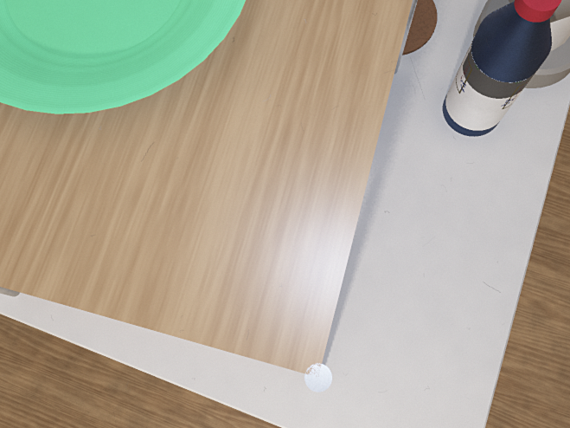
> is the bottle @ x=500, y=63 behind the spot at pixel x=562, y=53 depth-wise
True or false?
False
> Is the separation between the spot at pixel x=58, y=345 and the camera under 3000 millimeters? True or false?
True
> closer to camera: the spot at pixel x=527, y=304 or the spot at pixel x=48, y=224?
The spot at pixel x=48, y=224
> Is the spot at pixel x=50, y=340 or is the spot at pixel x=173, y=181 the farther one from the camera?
The spot at pixel x=50, y=340
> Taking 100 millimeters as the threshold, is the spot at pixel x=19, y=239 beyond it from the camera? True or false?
True
